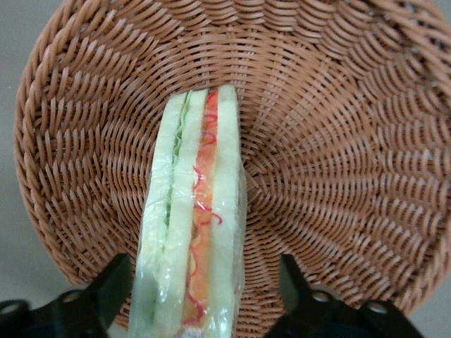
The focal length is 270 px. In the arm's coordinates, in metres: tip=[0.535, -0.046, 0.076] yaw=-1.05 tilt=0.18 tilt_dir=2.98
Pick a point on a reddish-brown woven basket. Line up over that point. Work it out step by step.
Reddish-brown woven basket: pixel (338, 162)
Spot straight below the gripper: (207, 260)
Error right in the picture ≈ 0.088 m
Error up in the picture ≈ 0.046 m
Picture right, in the arm's axes = (cos(yaw), sin(yaw)) = (cos(-1.05), sin(-1.05)) = (0.498, -0.867)
Picture up, in the arm's axes = (-sin(yaw), cos(yaw)) = (0.867, 0.498)
Move = error right · picture right + error up · picture up = 0.088 · (0.498, -0.867) + 0.046 · (0.867, 0.498) = (0.084, -0.053) m
Target = tip + move = (0.535, -0.046) + (0.084, -0.053) = (0.619, -0.099) m
Distance to move = √(0.084² + (-0.053)²) = 0.099 m
Lined up to begin with (within 0.02 m)? 0.099 ≥ 0.02, so no
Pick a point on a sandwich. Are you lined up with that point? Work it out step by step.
Sandwich: pixel (194, 219)
Spot straight below the gripper: (207, 260)
Error right in the picture ≈ -0.003 m
Error up in the picture ≈ 0.034 m
Picture right, in the arm's axes = (cos(yaw), sin(yaw)) = (cos(-1.05), sin(-1.05)) = (0.498, -0.867)
Picture up, in the arm's axes = (-sin(yaw), cos(yaw)) = (0.867, 0.498)
Move = error right · picture right + error up · picture up = -0.003 · (0.498, -0.867) + 0.034 · (0.867, 0.498) = (0.028, 0.020) m
Target = tip + move = (0.535, -0.046) + (0.028, 0.020) = (0.563, -0.026) m
Distance to move = √(0.028² + 0.020²) = 0.034 m
Lined up (within 0.02 m)? 0.034 ≥ 0.02, so no
